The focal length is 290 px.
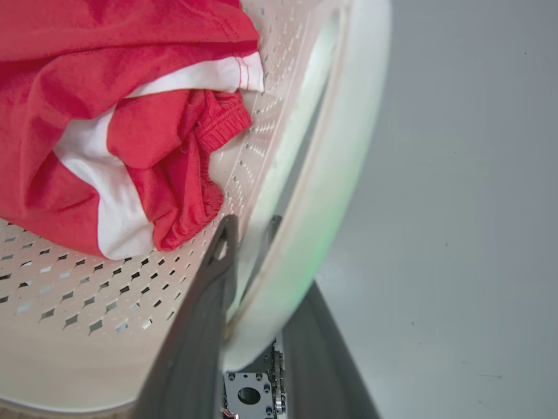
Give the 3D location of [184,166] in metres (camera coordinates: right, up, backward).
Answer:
(-0.063, 0.029, -0.184)

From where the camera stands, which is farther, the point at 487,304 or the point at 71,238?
the point at 487,304

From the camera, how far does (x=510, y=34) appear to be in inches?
13.88

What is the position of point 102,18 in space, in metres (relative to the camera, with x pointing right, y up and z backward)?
(-0.094, 0.103, -0.139)

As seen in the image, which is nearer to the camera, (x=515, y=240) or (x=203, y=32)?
(x=203, y=32)

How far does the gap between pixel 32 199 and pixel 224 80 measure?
135mm

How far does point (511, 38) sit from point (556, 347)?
15.86 inches

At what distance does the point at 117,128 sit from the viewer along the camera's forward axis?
15.8cm

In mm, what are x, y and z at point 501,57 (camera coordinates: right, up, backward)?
(262, 179, -352)

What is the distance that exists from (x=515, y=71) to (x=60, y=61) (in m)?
0.46

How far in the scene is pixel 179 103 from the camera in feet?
0.53

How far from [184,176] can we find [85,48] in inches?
3.50

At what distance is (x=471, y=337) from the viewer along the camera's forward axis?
15.44 inches

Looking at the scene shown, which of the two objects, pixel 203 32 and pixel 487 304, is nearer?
pixel 203 32

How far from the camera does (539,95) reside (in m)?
0.36

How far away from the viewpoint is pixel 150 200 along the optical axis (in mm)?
172

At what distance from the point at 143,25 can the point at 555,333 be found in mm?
573

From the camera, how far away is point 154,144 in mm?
161

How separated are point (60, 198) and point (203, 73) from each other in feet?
0.38

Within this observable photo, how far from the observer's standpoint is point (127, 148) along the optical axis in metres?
0.16

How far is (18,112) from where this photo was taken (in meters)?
0.14
